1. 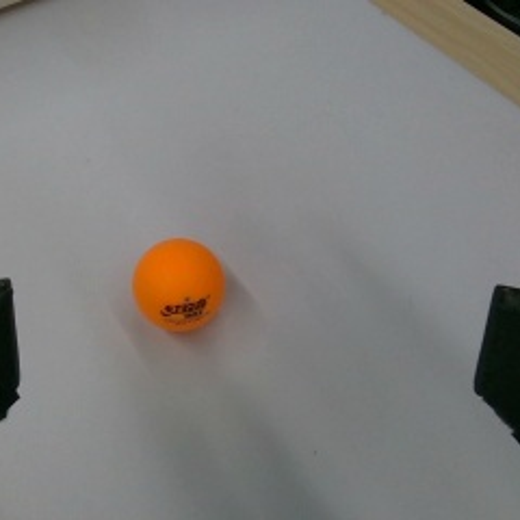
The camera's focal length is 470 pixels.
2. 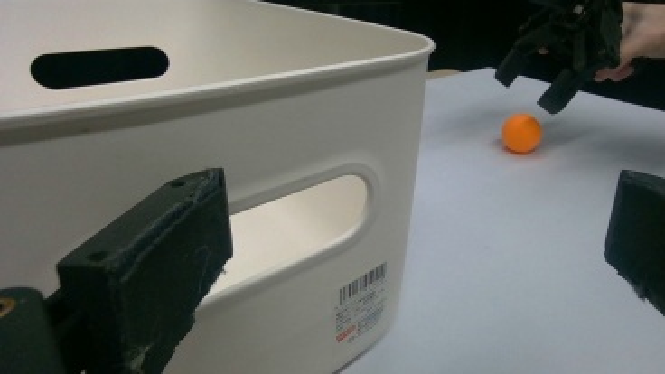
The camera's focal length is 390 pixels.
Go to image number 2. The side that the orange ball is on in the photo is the right.
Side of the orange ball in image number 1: left.
